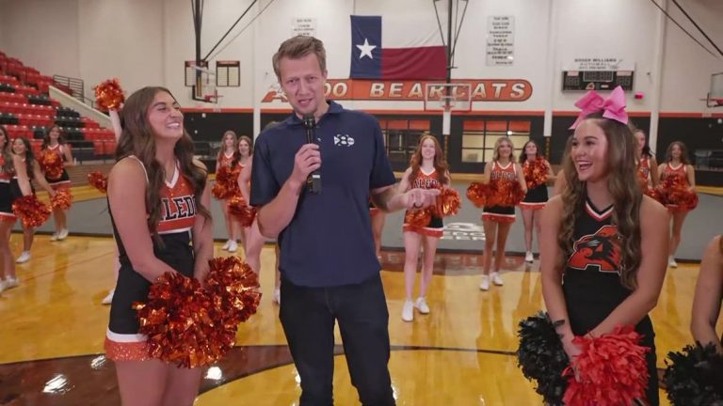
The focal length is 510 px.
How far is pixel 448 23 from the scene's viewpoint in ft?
55.6

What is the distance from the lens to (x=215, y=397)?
2.90 m

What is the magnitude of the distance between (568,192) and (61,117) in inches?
737

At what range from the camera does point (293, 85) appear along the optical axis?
1.68 metres

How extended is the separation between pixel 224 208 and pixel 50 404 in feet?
14.5

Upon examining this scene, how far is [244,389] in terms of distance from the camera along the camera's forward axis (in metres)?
2.99

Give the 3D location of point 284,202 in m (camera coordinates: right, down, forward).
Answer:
(-0.25, 0.00, 1.65)

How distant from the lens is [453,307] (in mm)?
4641

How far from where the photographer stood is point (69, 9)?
64.0 ft

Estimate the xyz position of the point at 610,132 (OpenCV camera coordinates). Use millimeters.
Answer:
(865, -244, 1788)

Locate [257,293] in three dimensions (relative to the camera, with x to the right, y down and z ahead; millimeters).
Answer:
(-419, 366, 2072)

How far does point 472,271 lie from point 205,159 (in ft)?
48.4

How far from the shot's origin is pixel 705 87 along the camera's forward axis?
16609 mm

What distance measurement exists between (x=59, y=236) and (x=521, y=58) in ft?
49.4

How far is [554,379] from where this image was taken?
5.72 feet

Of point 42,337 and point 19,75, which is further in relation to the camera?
point 19,75

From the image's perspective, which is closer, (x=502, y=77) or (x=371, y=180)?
(x=371, y=180)

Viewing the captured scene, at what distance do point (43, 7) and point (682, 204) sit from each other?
22.2 meters

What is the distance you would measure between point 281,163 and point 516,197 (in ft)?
12.9

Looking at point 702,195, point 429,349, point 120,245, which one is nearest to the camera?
point 120,245

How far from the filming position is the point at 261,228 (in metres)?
1.81

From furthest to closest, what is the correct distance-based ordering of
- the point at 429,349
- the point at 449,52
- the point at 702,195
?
the point at 449,52, the point at 702,195, the point at 429,349

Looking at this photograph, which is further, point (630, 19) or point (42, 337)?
point (630, 19)
